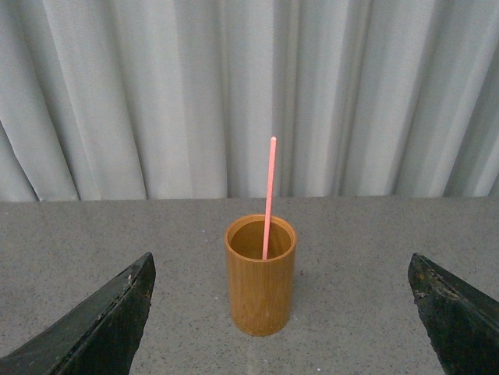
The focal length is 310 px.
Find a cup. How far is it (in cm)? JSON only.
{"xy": [260, 284], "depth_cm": 32.8}
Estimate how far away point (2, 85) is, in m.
0.50
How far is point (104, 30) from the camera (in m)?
0.48
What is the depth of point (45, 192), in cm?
62.9
